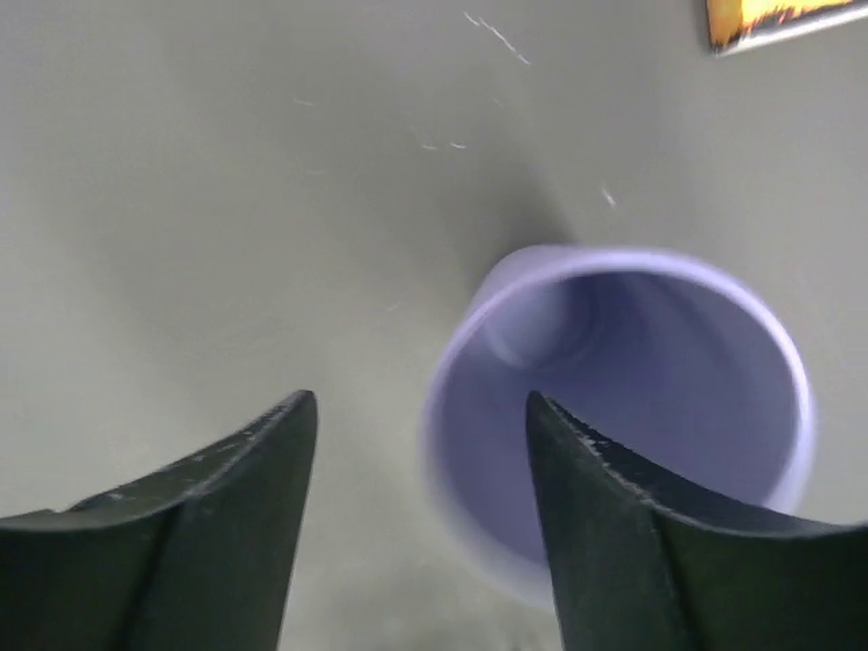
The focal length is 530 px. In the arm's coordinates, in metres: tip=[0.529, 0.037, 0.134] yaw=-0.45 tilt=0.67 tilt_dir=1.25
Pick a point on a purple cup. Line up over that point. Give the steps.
Purple cup: at (606, 308)
Going straight down, the gripper lands at: (444, 328)
Error right in the image ~ 0.073 m
Error up in the image ~ 0.012 m
Image right, in the arm's axes = (cos(yaw), sin(yaw)) = (cos(-0.45), sin(-0.45)) = (0.900, -0.435)
Image up, in the arm's axes = (-sin(yaw), cos(yaw)) = (0.435, 0.900)
Move = error right * image right + error up * image up = 0.073 * (0.900, -0.435) + 0.012 * (0.435, 0.900) = (0.071, -0.021) m
Target = tip + move = (0.529, 0.037) + (0.071, -0.021) = (0.600, 0.016) m
Length of the move = sqrt(0.071**2 + (-0.021)**2) = 0.074 m
Lined up already (within 0.02 m)? 0.074 >= 0.02, so no
